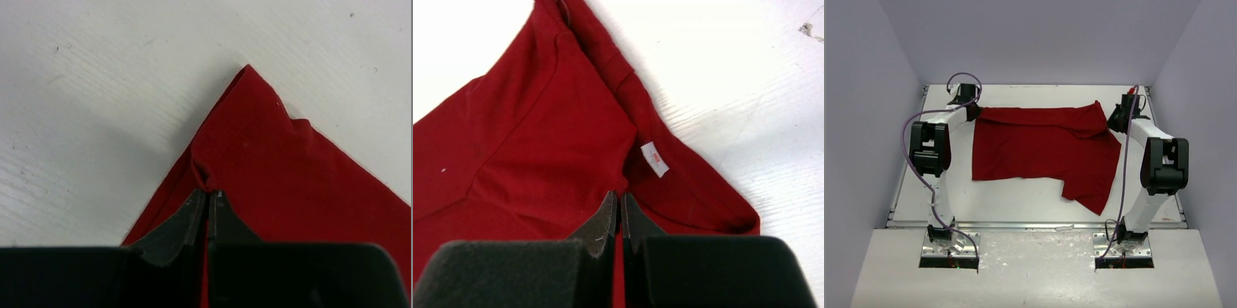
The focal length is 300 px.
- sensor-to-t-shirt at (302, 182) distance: 0.211 m
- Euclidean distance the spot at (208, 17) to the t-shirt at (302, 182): 0.127 m
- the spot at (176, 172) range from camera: 0.195 m
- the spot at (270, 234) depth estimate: 0.212 m
